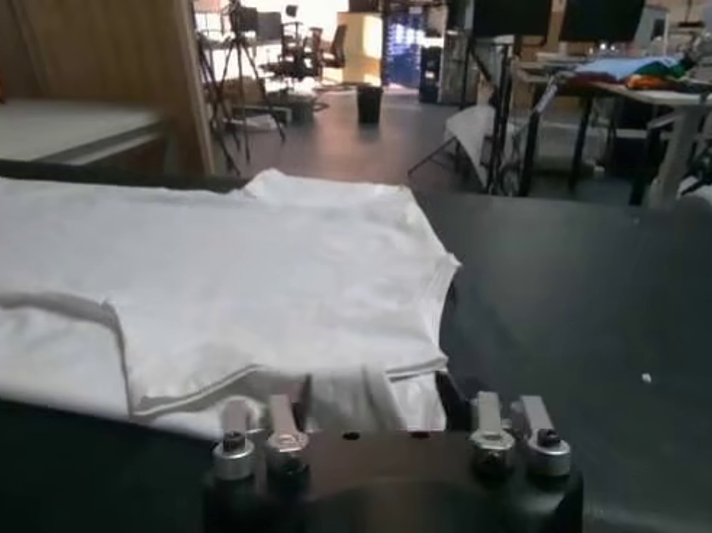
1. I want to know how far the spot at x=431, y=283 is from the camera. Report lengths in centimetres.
34.2 cm
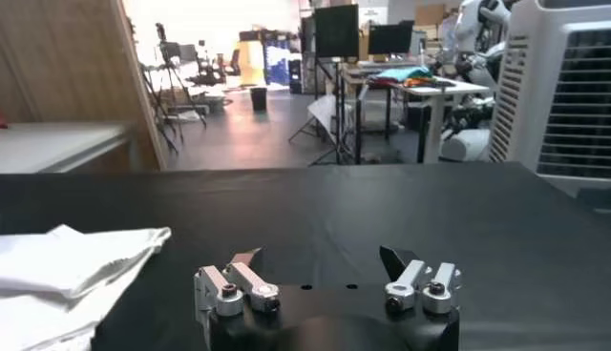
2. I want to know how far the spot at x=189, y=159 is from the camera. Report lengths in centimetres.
318.2 cm
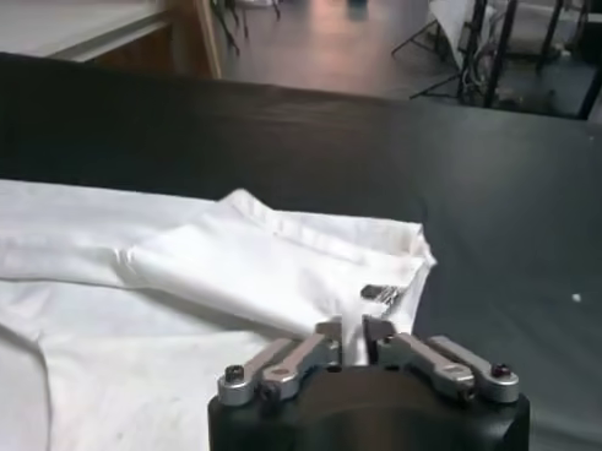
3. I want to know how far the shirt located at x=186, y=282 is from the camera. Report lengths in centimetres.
28.9 cm
